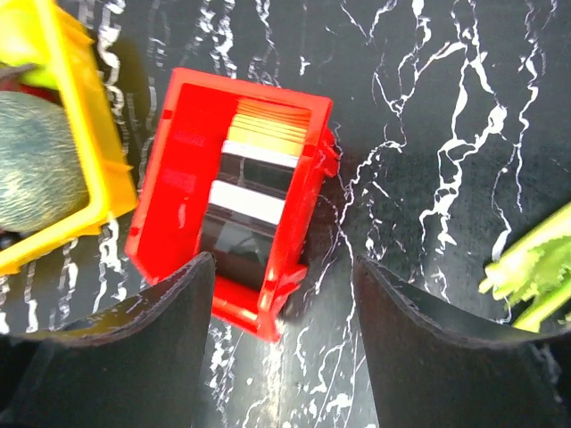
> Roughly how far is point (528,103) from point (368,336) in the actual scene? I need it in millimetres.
Around 232 mm.
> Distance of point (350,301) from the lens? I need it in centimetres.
Around 28.5 cm.
